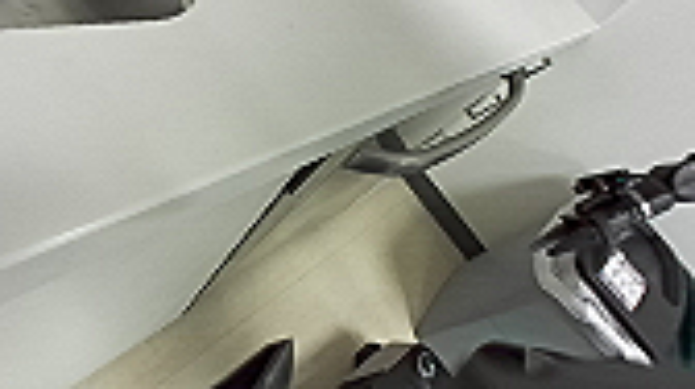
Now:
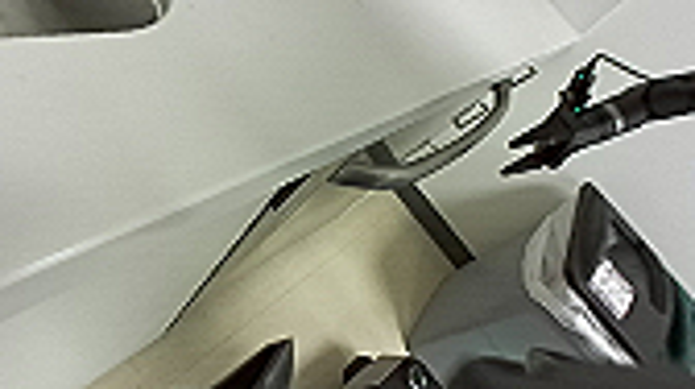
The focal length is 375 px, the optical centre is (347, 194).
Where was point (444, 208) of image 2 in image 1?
[456, 200]
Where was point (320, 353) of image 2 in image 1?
[330, 341]
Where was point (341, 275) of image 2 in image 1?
[352, 263]
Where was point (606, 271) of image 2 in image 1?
[618, 262]
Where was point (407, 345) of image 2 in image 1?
[416, 333]
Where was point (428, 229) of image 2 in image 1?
[440, 221]
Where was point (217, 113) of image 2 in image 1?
[236, 101]
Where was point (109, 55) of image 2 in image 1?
[137, 46]
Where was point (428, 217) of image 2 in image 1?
[440, 208]
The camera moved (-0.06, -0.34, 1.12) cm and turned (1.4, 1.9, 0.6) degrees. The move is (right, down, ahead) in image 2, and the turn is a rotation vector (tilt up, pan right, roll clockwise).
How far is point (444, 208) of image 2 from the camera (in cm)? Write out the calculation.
In image 1: (456, 200)
Lens distortion: small
With the camera's turn undone = (456, 200) rotated by (-1.4, -1.9, -0.6) degrees = (443, 208)
Parallax in x = 443 - 444 = -1 px, too small to triangulate
Estimated depth: about 161.5 cm
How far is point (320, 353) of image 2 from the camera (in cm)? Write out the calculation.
In image 1: (330, 341)
Lens distortion: small
With the camera's turn undone = (330, 341) rotated by (-1.4, -1.9, -0.6) degrees = (319, 352)
Parallax in x = 319 - 320 = -1 px, too small to triangulate
Estimated depth: about 112.6 cm
